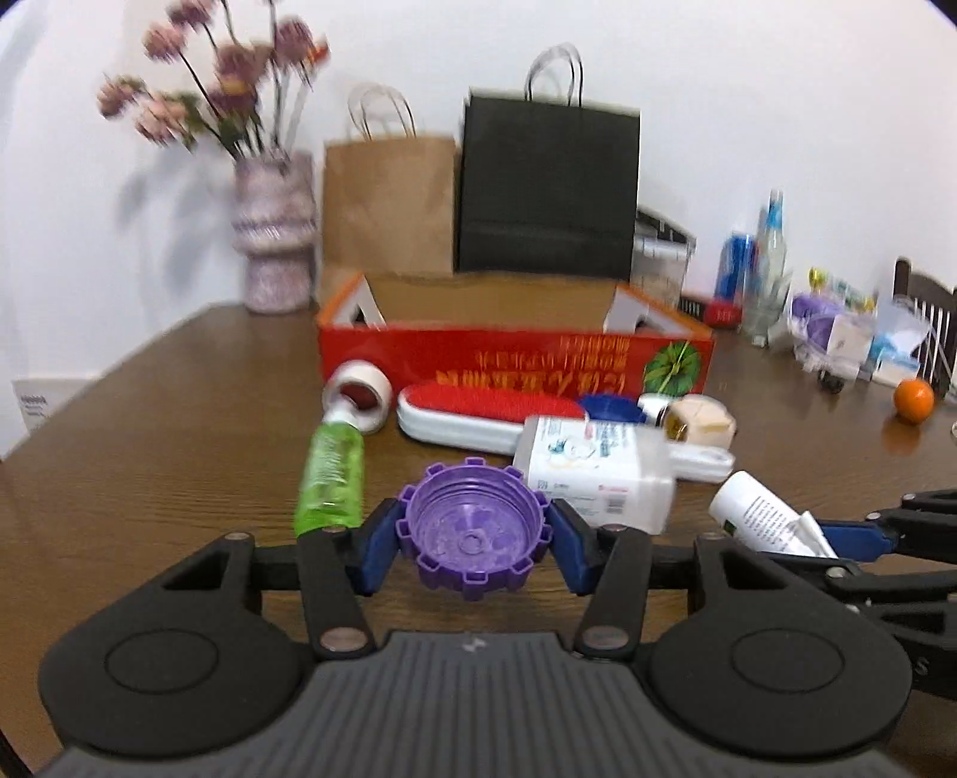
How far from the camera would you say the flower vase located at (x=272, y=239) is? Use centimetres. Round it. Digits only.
56
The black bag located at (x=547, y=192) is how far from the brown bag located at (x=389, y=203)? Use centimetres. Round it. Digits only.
23
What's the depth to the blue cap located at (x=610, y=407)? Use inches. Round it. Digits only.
13
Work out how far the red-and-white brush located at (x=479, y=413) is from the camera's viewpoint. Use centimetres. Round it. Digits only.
29
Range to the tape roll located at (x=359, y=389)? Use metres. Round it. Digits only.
0.31
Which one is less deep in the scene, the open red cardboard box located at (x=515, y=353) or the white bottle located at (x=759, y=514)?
white bottle
